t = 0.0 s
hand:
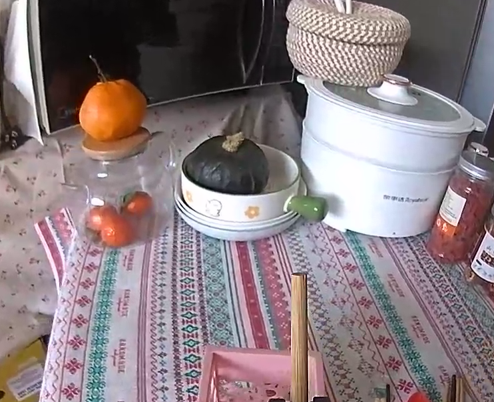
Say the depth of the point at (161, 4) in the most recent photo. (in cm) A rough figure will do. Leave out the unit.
56
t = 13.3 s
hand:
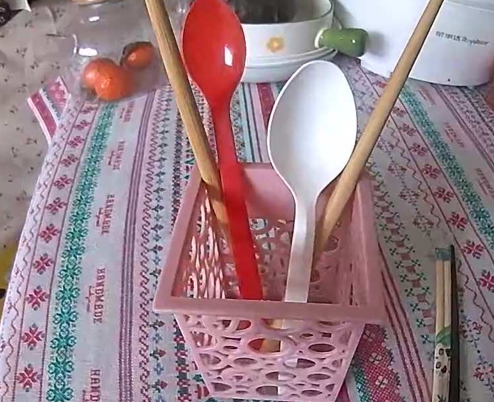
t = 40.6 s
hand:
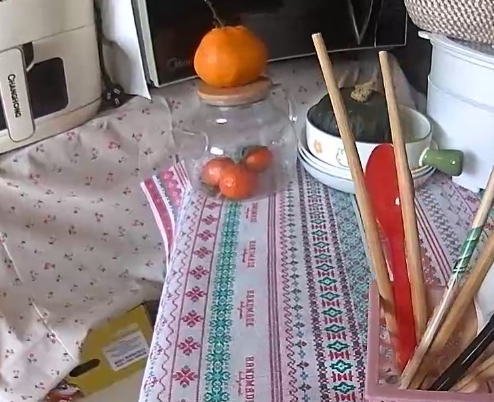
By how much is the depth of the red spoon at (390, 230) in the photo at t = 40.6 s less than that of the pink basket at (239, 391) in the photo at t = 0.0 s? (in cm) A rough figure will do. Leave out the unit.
6
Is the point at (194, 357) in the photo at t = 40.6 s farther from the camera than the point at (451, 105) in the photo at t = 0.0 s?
nope
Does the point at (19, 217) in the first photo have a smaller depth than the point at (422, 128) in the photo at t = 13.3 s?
nope
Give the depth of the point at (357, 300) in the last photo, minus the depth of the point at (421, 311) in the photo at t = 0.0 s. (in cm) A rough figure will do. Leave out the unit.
-10
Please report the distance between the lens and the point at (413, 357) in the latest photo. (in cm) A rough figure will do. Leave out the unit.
19
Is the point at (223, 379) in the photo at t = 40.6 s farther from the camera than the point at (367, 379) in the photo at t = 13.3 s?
yep
